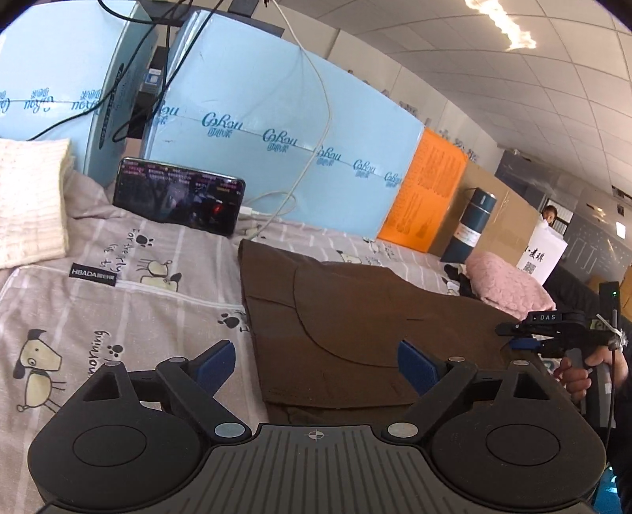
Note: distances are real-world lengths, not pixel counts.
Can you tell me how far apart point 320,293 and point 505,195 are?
731 millimetres

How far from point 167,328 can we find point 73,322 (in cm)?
7.1

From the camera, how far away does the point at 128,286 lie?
0.20 meters

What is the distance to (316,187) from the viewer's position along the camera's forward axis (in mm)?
449

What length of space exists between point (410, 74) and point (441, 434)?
5100 mm

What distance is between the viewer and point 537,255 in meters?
0.88

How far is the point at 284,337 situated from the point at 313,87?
13.13 inches

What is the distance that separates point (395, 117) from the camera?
457mm

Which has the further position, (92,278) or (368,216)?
(368,216)

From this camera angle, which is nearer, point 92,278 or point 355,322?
point 92,278

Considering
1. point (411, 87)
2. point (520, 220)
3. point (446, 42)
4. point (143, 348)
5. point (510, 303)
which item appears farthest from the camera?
point (411, 87)

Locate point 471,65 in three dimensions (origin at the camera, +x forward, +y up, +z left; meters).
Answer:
(2.554, 2.502, -1.856)

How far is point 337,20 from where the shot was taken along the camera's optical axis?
9.234 ft

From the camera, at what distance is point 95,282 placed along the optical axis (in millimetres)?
184

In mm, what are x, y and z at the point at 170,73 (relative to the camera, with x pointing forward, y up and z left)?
(246, 224, 167)

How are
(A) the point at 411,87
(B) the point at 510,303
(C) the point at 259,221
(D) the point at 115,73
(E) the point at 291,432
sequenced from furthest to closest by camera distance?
(A) the point at 411,87, (B) the point at 510,303, (C) the point at 259,221, (D) the point at 115,73, (E) the point at 291,432

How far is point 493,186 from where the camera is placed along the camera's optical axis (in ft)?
2.25

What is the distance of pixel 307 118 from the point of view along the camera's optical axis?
375 millimetres

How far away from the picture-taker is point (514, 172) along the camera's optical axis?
4958mm

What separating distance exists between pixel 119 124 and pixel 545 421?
0.52 metres

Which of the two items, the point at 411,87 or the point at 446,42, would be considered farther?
the point at 411,87

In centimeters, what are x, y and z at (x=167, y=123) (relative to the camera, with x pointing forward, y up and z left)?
(27.8, 17.1, 17.4)

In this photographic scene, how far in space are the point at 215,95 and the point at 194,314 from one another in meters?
0.26
